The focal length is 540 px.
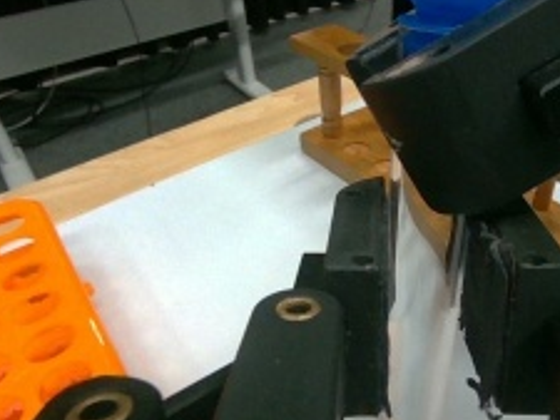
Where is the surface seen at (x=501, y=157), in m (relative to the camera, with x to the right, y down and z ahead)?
(0.030, -0.007, 0.070)

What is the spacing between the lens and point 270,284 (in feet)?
0.968

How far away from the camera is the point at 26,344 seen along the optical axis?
0.725 feet

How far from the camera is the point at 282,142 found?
1.342 ft

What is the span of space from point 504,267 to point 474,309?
0.58 inches

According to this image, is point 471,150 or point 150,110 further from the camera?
point 150,110

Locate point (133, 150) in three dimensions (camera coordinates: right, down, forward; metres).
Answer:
(-0.117, -0.049, 0.467)

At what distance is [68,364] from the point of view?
0.211 m

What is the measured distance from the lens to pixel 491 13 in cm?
6.6

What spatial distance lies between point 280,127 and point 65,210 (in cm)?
17.5

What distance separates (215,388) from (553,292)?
4.7cm

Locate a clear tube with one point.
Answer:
(419, 386)

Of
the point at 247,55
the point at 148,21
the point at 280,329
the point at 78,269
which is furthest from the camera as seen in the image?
the point at 247,55

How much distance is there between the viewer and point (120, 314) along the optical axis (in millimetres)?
294

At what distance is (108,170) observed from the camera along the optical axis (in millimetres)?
446

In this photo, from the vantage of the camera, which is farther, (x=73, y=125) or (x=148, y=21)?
(x=73, y=125)

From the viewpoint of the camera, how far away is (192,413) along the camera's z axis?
0.228 ft

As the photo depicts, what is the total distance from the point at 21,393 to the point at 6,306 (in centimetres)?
4.8
